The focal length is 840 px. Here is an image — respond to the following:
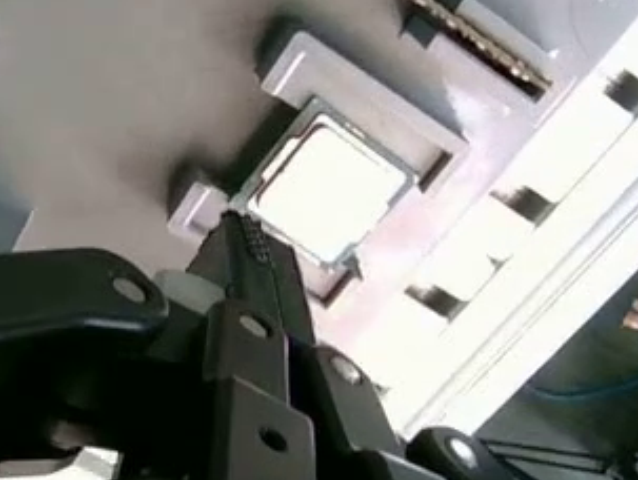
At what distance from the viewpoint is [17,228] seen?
9.10 inches

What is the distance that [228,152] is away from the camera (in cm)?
23.9

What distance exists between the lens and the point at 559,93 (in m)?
0.244

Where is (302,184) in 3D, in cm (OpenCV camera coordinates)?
(-0.5, -1.5, 23.1)

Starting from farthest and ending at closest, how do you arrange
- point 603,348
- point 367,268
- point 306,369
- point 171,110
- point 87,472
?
point 603,348 > point 87,472 > point 367,268 > point 171,110 > point 306,369

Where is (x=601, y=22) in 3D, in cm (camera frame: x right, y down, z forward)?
(7.2, -5.6, 23.6)

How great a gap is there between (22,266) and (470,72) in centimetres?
13.9

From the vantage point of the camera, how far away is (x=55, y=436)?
105 millimetres

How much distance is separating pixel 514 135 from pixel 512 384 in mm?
91

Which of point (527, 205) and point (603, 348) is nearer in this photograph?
point (527, 205)

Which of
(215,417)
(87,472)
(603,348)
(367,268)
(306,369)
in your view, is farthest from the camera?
(603,348)

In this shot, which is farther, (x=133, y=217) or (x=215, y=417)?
(x=133, y=217)

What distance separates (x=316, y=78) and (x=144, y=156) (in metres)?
0.054

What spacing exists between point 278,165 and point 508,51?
0.063 meters

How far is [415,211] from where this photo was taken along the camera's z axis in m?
0.253

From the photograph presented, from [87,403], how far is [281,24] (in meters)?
0.144

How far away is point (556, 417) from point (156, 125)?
128.5 centimetres

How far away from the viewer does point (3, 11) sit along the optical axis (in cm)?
21.5

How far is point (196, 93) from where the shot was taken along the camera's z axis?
9.08 inches

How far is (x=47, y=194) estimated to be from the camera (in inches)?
9.36

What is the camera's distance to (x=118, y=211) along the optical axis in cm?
24.3

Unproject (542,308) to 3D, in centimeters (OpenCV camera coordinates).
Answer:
(7.1, 2.3, 28.2)

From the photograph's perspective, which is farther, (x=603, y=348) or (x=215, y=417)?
(x=603, y=348)
